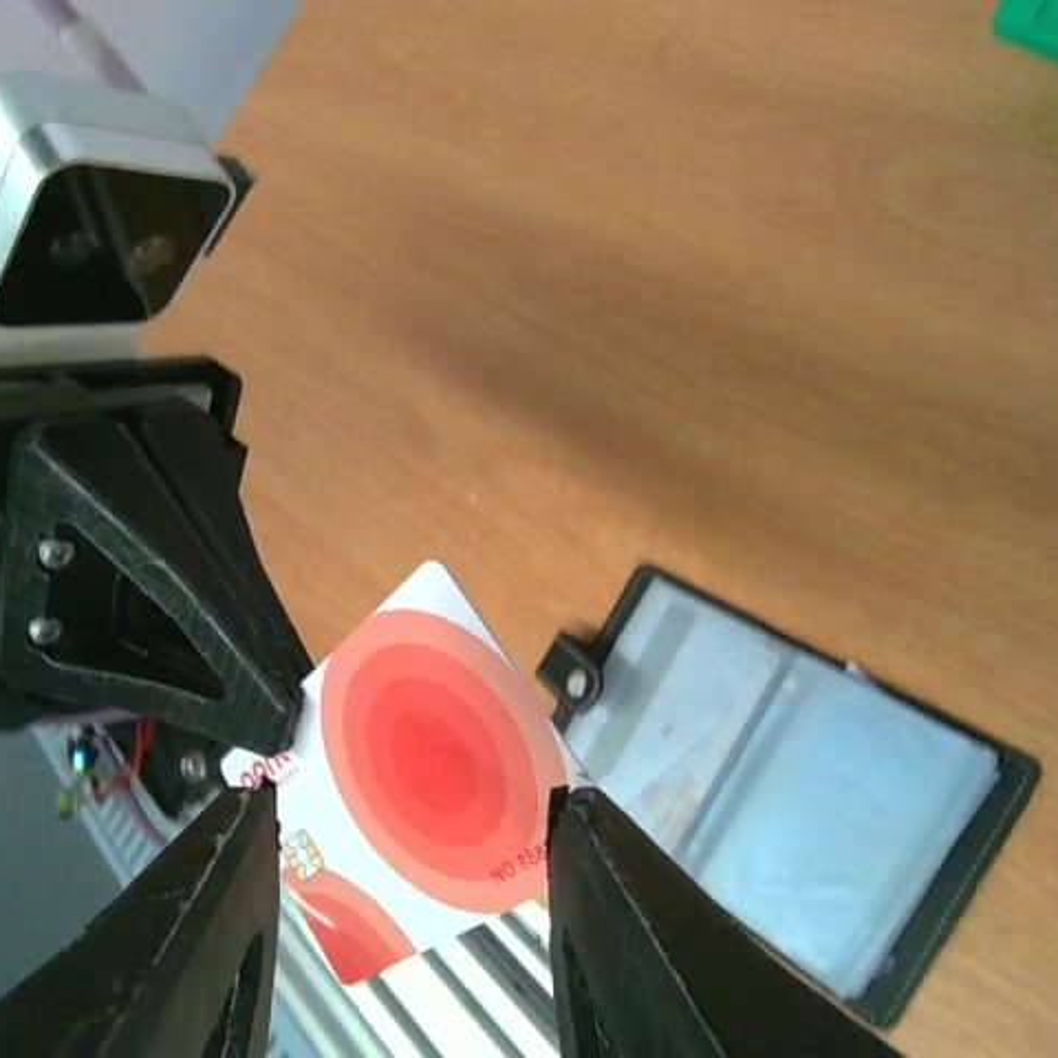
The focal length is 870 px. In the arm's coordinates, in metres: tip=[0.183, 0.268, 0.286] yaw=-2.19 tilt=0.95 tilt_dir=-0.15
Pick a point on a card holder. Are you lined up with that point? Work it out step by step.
Card holder: pixel (840, 814)
Going straight down, the gripper lands at: (814, 842)
Offset right in the image ≈ 0.009 m
Offset up in the image ≈ 0.009 m
Image right, in the arm's axes = (cos(yaw), sin(yaw)) = (cos(-2.19), sin(-2.19)) = (-0.580, -0.814)
Image up, in the arm's axes = (-sin(yaw), cos(yaw)) = (0.814, -0.580)
Move = offset right × image right + offset up × image up = 0.009 × (-0.580, -0.814) + 0.009 × (0.814, -0.580) = (0.002, -0.013) m
Goal = tip + move = (0.183, 0.268) + (0.002, -0.013) = (0.185, 0.255) m
Distance to move = √(0.002² + (-0.013)²) = 0.013 m
Lined up (within 0.02 m)? 0.013 < 0.02, so yes
